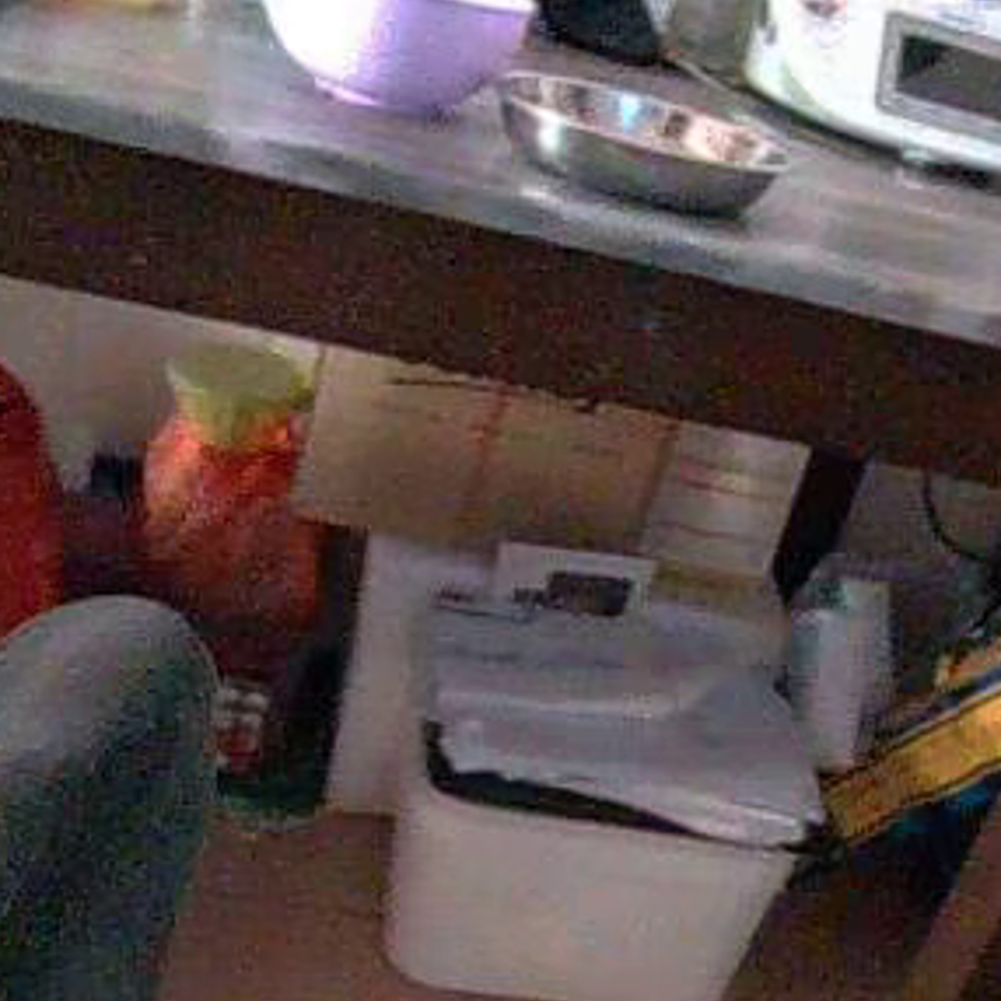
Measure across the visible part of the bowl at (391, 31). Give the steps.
Physical span: about 12.1 cm
Edge pixels: (263, 2), (509, 59)
Span in pixels = sqrt((509 - 263)^2 + (59 - 2)^2) = 253 px
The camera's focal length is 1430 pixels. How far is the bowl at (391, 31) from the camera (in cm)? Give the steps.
Depth = focal length * physical span / span in pixels = 1430 * 12.1 / 253 = 68.4 cm
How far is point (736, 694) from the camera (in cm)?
120.9
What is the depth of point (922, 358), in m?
0.694
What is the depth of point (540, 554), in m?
1.184
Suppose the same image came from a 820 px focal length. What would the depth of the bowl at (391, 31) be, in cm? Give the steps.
Depth = focal length * physical span / span in pixels = 820 * 12.1 / 253 = 39.2 cm
